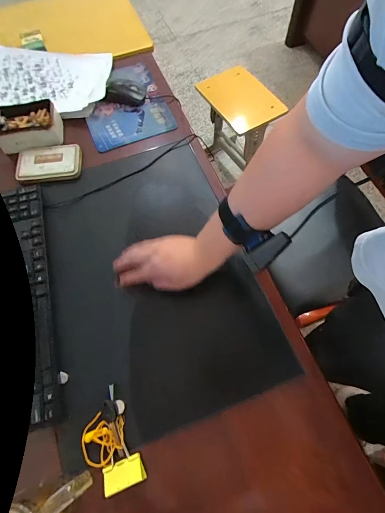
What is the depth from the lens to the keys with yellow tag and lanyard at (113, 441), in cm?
40.5
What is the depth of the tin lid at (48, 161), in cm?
61.1
